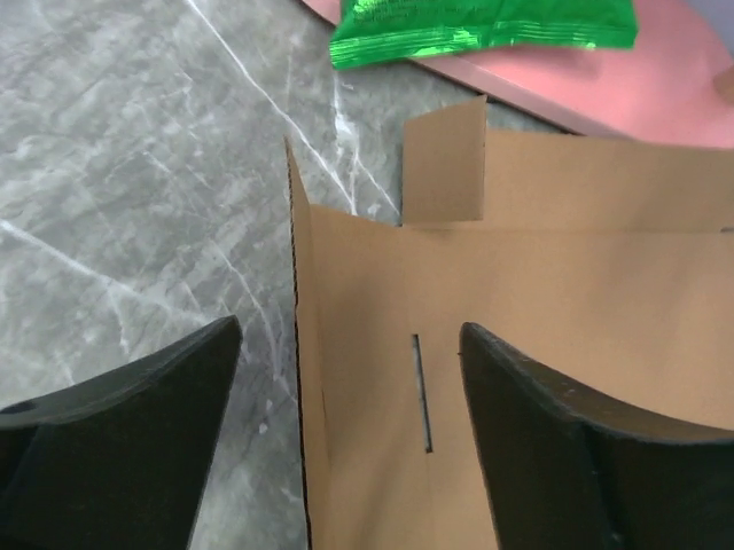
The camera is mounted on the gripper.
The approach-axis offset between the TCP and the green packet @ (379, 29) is 169 millimetres.
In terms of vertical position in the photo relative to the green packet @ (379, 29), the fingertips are further down.
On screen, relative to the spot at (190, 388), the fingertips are higher.
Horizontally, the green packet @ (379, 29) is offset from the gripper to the right.
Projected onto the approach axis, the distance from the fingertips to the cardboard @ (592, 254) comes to 120 millimetres.
